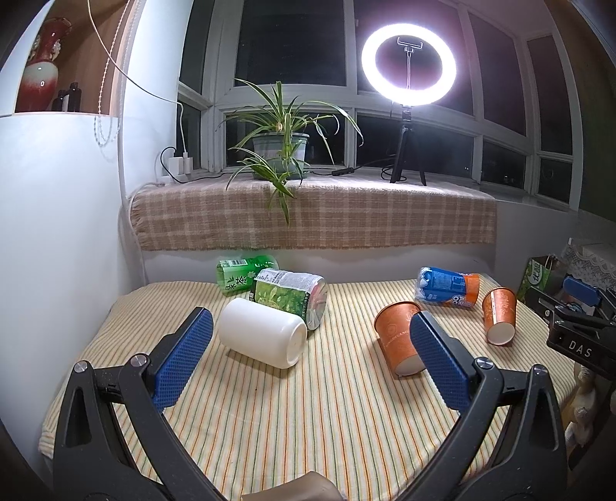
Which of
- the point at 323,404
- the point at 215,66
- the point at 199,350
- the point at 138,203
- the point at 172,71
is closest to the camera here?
the point at 199,350

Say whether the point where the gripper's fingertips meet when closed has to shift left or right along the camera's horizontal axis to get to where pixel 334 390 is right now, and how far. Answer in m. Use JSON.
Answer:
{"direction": "right", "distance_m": 0.030}

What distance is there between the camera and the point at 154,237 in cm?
46.1

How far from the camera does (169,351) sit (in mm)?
70

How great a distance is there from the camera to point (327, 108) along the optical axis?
42.75 inches

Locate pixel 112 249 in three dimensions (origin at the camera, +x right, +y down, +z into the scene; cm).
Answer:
(-43.4, 1.2, 38.8)

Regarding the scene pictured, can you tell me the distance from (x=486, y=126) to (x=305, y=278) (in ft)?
5.46

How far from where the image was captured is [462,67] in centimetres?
99.9

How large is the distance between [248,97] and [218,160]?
364 millimetres

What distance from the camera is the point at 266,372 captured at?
26.4 centimetres

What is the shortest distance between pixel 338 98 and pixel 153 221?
41.21 inches

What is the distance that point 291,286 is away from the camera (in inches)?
12.65

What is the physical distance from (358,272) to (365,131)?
0.94 meters

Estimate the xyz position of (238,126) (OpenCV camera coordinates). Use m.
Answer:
(-0.374, -0.615, 1.102)

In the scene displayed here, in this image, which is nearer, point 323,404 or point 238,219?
point 323,404

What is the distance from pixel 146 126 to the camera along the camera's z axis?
472 millimetres

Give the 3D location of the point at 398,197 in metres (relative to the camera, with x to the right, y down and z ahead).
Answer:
(0.190, -0.099, 0.474)

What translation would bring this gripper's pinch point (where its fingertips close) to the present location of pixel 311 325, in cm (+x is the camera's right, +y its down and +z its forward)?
(0.3, 8.2, 19.6)

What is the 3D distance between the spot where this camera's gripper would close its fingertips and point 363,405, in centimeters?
18.0

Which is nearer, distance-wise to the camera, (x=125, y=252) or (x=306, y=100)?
(x=125, y=252)

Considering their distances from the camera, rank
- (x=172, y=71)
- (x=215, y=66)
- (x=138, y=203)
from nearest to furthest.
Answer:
(x=138, y=203)
(x=172, y=71)
(x=215, y=66)

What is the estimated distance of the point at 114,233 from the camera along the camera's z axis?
1.305 ft

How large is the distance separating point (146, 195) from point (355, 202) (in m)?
0.46

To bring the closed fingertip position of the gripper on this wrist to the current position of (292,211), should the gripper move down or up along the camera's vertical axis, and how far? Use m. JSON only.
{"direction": "up", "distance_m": 0.100}

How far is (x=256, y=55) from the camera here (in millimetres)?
948

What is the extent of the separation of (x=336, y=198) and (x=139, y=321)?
44.3cm

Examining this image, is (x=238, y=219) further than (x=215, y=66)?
No
